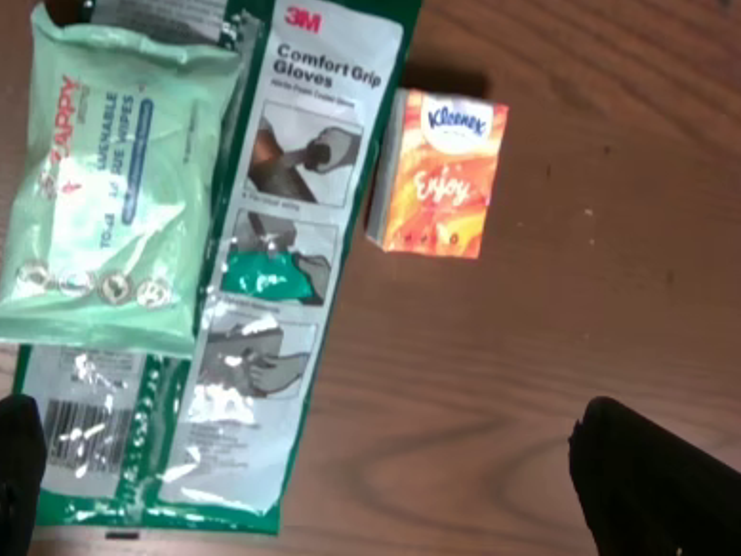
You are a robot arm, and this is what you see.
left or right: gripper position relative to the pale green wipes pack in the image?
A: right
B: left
A
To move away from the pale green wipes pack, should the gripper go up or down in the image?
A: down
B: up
A
